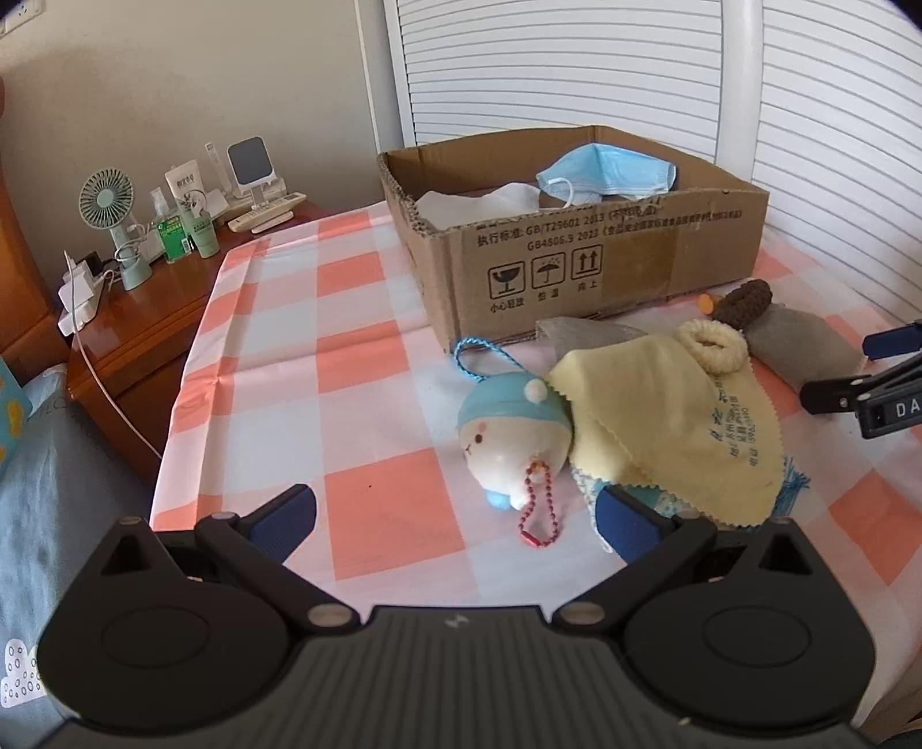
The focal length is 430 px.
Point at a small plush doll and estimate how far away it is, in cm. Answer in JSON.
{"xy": [513, 422], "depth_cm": 15.6}
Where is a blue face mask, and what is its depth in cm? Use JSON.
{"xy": [593, 170], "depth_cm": 34.1}
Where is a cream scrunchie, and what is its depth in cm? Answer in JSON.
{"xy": [728, 352], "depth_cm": 20.9}
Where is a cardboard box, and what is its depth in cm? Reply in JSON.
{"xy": [603, 258], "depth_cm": 22.6}
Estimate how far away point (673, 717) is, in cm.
3.6
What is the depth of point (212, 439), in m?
0.215
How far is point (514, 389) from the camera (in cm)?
16.3
